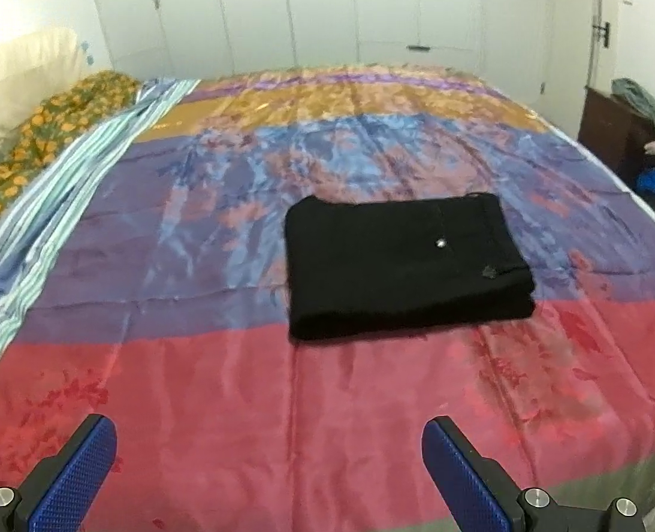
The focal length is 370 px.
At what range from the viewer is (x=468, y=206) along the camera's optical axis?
50.7 cm

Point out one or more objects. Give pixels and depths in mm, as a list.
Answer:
- bedspread (212, 395): 348 mm
- black pants (406, 262): 463 mm

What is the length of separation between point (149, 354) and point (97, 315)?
12.8cm

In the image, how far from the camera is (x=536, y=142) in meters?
0.86

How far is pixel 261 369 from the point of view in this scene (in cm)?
37.5

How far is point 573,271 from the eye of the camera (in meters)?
0.49

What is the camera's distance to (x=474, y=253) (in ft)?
1.48

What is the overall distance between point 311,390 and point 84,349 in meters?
0.30

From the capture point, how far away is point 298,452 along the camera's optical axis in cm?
29.6

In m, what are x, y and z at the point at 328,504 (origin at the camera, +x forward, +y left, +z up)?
(0.257, -0.008, -0.193)

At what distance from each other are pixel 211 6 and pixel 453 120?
5.904ft

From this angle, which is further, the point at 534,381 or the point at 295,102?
the point at 295,102

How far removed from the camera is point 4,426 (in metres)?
0.29

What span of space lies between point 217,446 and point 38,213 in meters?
0.67

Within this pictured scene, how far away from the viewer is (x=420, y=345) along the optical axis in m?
0.39

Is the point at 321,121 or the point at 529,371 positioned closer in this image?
the point at 529,371

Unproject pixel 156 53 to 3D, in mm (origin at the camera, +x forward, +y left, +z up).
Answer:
(1947, 1040, 1446)

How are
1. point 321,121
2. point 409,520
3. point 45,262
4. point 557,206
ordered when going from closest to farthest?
point 409,520
point 45,262
point 557,206
point 321,121
